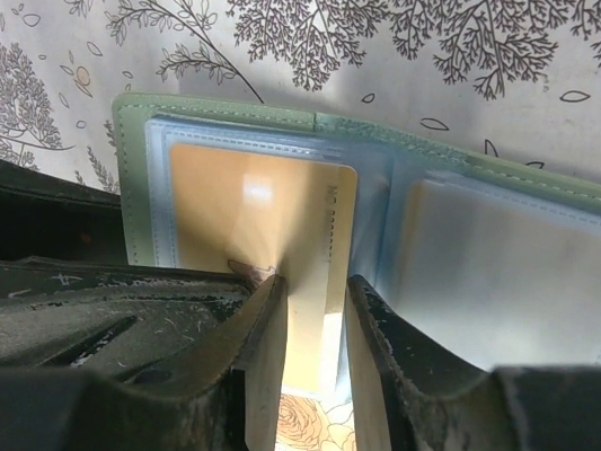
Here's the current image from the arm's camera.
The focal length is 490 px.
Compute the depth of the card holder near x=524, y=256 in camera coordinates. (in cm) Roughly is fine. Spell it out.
eleven centimetres
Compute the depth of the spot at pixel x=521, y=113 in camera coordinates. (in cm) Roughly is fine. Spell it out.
eleven centimetres
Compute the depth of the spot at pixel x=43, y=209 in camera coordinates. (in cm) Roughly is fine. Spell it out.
fifteen centimetres
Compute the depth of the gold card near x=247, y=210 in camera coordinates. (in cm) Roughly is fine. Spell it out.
fourteen centimetres
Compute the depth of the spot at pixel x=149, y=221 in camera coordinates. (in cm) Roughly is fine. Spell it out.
fifteen centimetres
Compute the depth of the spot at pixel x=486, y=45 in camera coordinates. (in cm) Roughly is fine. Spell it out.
eleven centimetres
